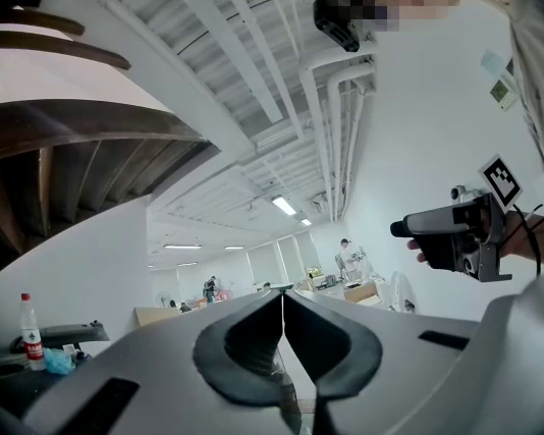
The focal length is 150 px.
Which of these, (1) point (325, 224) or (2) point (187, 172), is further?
(1) point (325, 224)

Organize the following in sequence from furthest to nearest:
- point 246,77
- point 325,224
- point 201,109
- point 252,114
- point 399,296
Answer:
point 325,224, point 399,296, point 252,114, point 201,109, point 246,77

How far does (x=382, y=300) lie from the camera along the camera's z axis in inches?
81.42

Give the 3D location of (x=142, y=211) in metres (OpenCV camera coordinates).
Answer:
(-1.670, -0.077, 1.680)

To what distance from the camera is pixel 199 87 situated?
77.1 cm

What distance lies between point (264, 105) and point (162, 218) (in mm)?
2643

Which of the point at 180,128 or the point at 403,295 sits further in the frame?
the point at 403,295

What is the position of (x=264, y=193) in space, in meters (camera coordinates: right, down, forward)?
(-0.139, -0.436, 2.726)

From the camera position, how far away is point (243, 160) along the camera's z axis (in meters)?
1.551

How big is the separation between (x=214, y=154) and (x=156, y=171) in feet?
2.184

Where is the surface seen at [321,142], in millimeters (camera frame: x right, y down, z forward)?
(490, -765, 1412)

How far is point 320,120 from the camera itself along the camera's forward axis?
114.2 cm

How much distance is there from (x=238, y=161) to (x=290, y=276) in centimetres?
435.4

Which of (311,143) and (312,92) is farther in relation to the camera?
(311,143)

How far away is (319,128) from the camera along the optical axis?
1233 millimetres

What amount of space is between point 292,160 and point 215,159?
1129mm

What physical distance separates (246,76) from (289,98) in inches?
13.46

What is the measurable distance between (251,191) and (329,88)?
1715mm

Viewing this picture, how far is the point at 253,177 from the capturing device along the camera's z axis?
2363mm

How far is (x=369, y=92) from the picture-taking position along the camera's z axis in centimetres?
83.3

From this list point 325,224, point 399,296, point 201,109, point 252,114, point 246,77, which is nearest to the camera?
point 246,77

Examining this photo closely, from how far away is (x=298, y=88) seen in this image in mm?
1080

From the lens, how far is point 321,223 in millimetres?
4970
